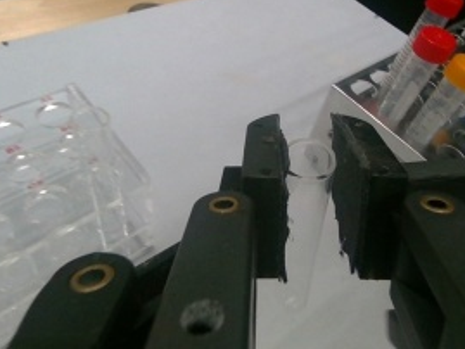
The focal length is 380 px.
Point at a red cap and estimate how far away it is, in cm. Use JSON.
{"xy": [434, 44], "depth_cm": 19.8}
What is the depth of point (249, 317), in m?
0.05
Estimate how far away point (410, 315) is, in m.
0.07
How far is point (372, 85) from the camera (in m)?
0.26
